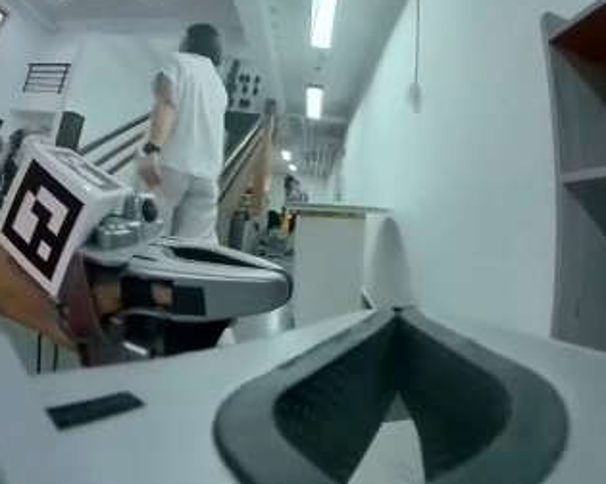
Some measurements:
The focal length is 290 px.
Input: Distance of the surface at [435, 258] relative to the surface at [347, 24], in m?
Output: 2.77 metres
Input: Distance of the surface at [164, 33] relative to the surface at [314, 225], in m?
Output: 3.96 metres
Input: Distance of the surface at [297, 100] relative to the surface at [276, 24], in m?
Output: 1.56 metres
